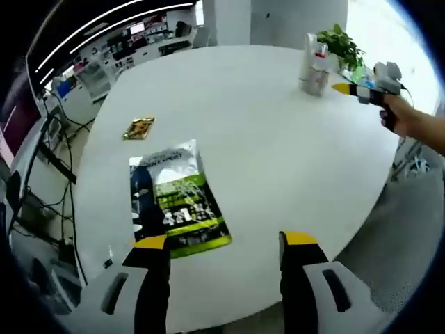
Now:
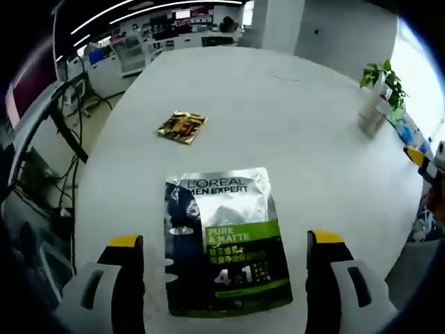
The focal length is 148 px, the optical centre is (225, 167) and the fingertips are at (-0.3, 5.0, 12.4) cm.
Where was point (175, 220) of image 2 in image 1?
[137, 187]
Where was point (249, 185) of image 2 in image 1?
[183, 153]
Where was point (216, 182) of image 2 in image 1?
[161, 156]
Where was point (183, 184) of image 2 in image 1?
[141, 164]
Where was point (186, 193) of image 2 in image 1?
[143, 168]
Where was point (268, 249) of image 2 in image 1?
[200, 193]
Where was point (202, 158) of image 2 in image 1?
[154, 145]
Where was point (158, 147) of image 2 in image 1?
[124, 147]
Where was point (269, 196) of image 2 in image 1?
[197, 156]
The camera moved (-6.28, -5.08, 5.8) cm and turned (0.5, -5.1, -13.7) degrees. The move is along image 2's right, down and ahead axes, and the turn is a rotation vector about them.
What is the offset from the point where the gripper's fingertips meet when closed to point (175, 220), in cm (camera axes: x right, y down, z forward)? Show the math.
Match in image 1: (137, 187)
Lens distortion: too large to triangulate
Depth ≈ 13.3 cm
Right of the camera ≈ -4.9 cm
Down from the camera ≈ 5.3 cm
Offset = (right, down, depth) - fingertips = (-4.9, 5.3, 13.3) - (-0.3, 5.0, 12.4) = (-4.6, 0.3, 0.9) cm
Between the fingers? maybe
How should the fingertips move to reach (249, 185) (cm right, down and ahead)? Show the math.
Match in image 1: (183, 153)
Lens distortion: small
Corrected for the turn = (183, 153) rotated by (-0.5, 5.1, 13.7) degrees = (201, 147)
Shift in x = 201 - 249 = -48 px
Pixels from centre = 201 - 225 = -24 px
Depth = (focal length * move right - pixels from centre * move ahead) / shift = (148 * (-6.28) - (-24) * 5.8) / (-48) = (-929.44 - (-139.2)) / (-48) = -790.24 / (-48) = 16.5 cm
Right of the camera ≈ 2.8 cm
Down from the camera ≈ 2.1 cm
Offset = (right, down, depth) - fingertips = (2.8, 2.1, 16.5) - (-0.3, 5.0, 12.4) = (3.1, -2.9, 4.1) cm
Between the fingers? no
